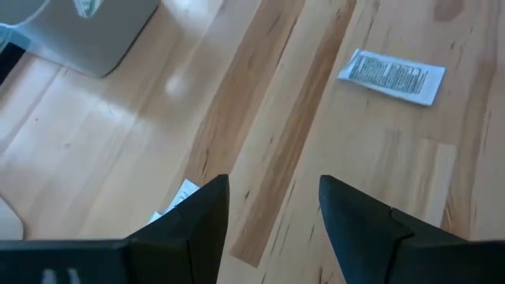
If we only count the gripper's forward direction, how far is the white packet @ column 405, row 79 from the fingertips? 8.5 centimeters
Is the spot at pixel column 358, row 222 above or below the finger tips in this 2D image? Below
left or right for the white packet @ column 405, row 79 Right
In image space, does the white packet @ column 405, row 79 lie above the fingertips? Yes
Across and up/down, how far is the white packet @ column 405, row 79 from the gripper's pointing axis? Right: 9.5 centimeters and up: 3.8 centimeters
